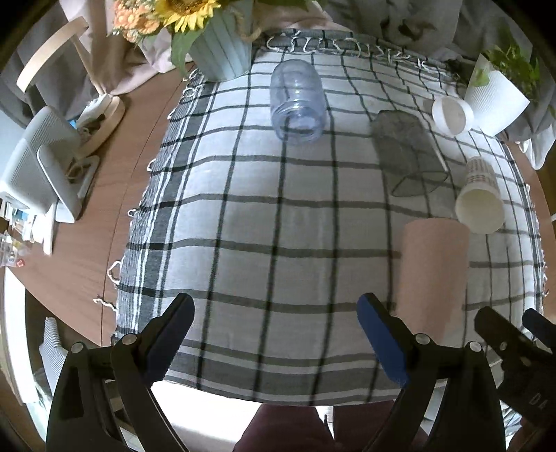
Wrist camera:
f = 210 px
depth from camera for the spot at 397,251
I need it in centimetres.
approx. 20.0 cm
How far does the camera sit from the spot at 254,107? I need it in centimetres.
approx. 27.8 cm
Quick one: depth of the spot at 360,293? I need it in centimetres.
approx. 19.1 cm
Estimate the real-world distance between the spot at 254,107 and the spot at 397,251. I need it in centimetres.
approx. 27.4 cm
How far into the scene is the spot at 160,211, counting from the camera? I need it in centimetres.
approx. 23.6 cm
